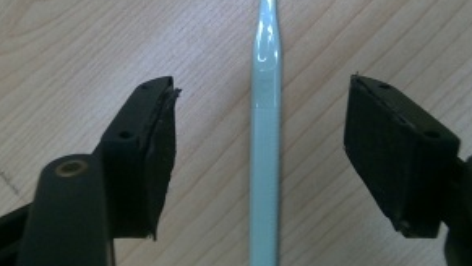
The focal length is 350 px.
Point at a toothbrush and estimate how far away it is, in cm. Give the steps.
Pixel: (266, 73)
Edge pixels: (251, 82), (280, 82)
Apparent size = 280 - 251 = 29 px
Real size ≈ 1.3 cm
Depth = focal length · real size / apparent size = 350 · 1.3 / 29 = 15.7 cm
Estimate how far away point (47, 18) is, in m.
0.167
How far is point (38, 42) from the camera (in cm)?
17.0
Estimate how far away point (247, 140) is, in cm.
16.0
